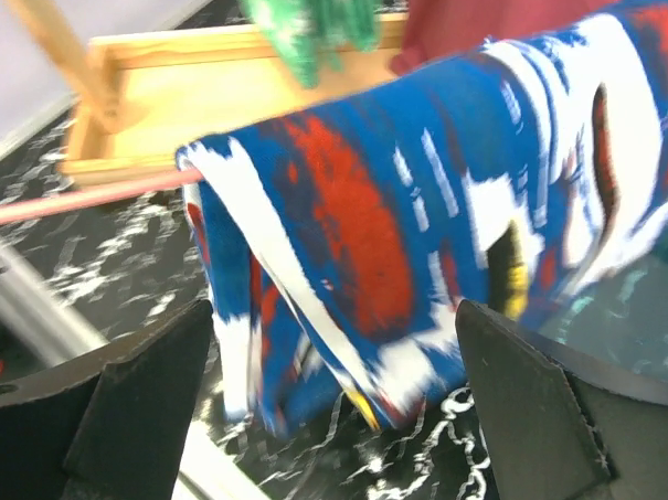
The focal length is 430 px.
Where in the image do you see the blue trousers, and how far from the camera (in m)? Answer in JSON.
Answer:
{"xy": [422, 206], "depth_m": 0.163}

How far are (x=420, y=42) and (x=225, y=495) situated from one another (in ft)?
1.913

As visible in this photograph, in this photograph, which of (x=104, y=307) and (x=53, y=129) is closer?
(x=104, y=307)

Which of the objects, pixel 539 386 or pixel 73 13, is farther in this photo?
pixel 73 13

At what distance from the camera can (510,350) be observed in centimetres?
10.3

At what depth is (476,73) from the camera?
0.165 meters

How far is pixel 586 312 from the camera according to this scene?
0.468 meters

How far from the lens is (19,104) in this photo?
66.0cm

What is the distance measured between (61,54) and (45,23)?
3.3 cm

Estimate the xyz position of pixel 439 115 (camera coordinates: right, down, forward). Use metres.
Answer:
(0.039, -0.049, 0.158)

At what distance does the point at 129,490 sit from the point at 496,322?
3.82 inches

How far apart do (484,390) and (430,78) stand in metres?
0.113

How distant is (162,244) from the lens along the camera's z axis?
53.1cm

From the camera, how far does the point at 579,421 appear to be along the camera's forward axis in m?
0.075

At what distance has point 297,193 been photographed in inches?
5.79

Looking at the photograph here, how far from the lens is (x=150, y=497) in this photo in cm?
10.1

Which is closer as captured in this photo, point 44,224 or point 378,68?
point 44,224

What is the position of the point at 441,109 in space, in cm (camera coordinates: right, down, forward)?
(3.9, -5.1, 15.8)
